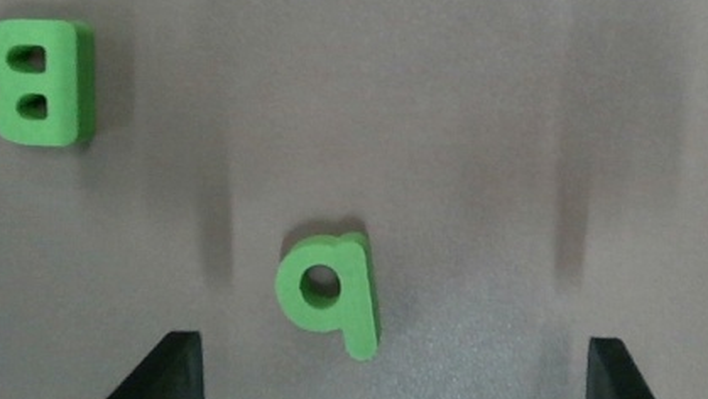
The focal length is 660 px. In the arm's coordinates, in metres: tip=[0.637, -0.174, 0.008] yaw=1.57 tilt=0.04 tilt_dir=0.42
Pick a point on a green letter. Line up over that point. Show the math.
Green letter: at (332, 288)
Where the gripper would land: (399, 340)
Offset right in the picture ~ -0.018 m
Offset up in the picture ~ 0.016 m
Picture right, in the arm's axes = (cos(yaw), sin(yaw)) = (cos(1.57), sin(1.57)) = (0.001, 1.000)
Picture up, in the arm's axes = (-sin(yaw), cos(yaw)) = (-1.000, 0.001)
Move = offset right * picture right + offset up * picture up = -0.018 * (0.001, 1.000) + 0.016 * (-1.000, 0.001) = (-0.016, -0.018) m
New position = tip + move = (0.637, -0.174) + (-0.016, -0.018) = (0.621, -0.192) m
Distance to move = sqrt((-0.016)**2 + (-0.018)**2) = 0.024 m
Lined up before moving (within 0.02 m)? 0.024 >= 0.02, so no
